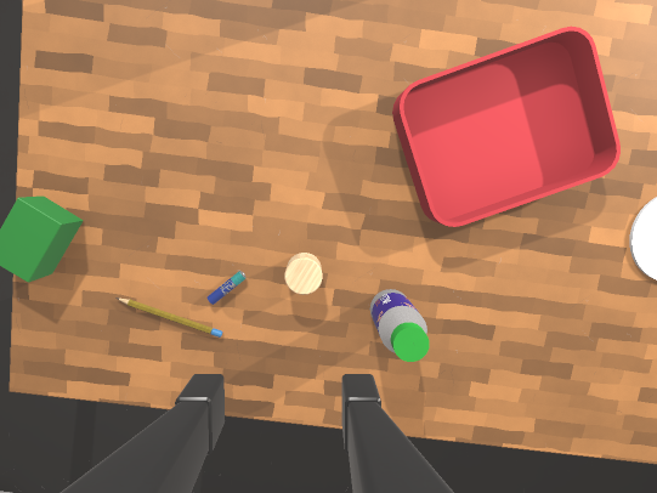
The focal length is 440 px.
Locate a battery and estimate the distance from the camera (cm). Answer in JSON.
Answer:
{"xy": [226, 287], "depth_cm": 44.9}

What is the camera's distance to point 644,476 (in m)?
1.304

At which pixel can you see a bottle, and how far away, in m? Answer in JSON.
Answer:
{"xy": [400, 326], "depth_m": 0.376}

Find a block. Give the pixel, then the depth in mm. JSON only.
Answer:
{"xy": [33, 238], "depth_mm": 405}

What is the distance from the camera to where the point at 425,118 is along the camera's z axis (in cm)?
43.8

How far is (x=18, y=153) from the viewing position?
0.432m

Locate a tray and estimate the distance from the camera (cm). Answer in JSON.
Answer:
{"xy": [508, 128], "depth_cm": 44.2}

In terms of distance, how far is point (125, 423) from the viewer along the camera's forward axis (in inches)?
48.24

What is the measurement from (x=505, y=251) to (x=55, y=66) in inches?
19.07

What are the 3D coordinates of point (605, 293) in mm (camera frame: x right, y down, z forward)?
(292, 49, 475)

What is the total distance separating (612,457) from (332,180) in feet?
1.439

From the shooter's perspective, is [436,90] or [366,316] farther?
[366,316]

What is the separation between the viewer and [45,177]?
437 millimetres

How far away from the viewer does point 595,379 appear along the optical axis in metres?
0.489

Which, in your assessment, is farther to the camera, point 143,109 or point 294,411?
point 294,411

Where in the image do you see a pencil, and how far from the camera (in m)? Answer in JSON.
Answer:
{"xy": [173, 317], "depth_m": 0.456}

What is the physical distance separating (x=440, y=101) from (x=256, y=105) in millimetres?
180

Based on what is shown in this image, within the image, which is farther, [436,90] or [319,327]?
[319,327]

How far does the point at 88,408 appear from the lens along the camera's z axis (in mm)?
1215

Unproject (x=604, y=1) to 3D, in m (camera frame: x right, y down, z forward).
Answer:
(0.266, -0.236, 0.431)

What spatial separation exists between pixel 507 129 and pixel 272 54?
242mm

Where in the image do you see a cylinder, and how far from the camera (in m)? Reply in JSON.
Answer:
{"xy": [304, 273], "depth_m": 0.427}

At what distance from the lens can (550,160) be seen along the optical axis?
44.9 cm
